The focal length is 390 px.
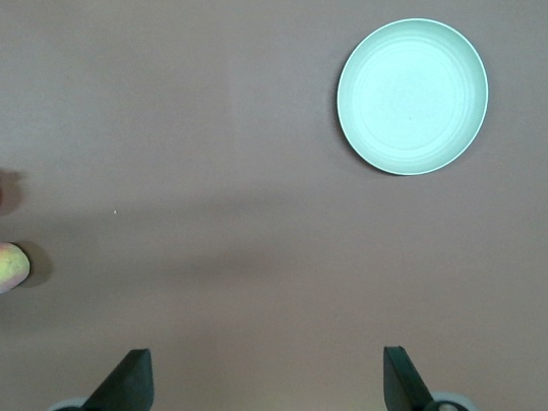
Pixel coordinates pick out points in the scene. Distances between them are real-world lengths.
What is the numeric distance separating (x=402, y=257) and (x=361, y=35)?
0.357 meters

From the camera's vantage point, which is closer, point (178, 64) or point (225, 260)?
point (178, 64)

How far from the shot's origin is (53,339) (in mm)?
702

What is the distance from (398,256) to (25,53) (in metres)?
0.666

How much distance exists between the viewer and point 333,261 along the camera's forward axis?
648 millimetres

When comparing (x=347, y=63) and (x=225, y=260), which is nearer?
(x=347, y=63)

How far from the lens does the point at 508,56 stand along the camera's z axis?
0.578m

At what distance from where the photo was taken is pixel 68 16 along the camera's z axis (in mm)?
607

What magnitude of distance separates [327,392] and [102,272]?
44.4 cm

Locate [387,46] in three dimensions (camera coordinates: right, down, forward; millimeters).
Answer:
(171, -239, 583)

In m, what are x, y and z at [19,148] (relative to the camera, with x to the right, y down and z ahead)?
(-0.406, -0.092, 0.647)

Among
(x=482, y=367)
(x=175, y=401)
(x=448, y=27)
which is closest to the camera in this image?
(x=448, y=27)

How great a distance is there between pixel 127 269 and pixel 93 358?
18.2cm

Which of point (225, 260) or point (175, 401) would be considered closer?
point (225, 260)

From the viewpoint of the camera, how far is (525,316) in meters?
0.646

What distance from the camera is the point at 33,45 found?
0.618m

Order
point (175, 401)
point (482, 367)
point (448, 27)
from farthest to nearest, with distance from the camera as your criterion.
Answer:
1. point (175, 401)
2. point (482, 367)
3. point (448, 27)

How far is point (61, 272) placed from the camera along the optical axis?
68.0cm

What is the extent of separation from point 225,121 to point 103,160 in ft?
0.678

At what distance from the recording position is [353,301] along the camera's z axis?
65.8 centimetres

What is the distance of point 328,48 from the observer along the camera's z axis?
1.947 feet

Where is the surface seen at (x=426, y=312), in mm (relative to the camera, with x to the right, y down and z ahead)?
(261, 183, 654)

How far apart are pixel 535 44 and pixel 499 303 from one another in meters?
0.417
